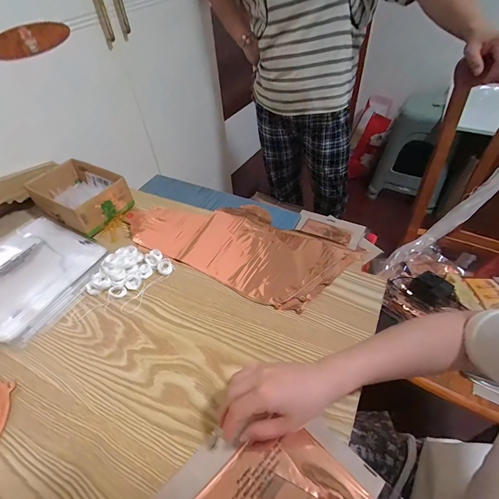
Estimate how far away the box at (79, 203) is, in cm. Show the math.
Edges: (50, 217), (111, 171)
Actual size ≈ 16.2 cm
Size in the image = √((111 - 50)² + (217 - 171)²) = 76 px
Focal length ≈ 300 px
Distance = focal length · actual size / size in the image = 300 · 16.2 / 76 = 63.9 cm
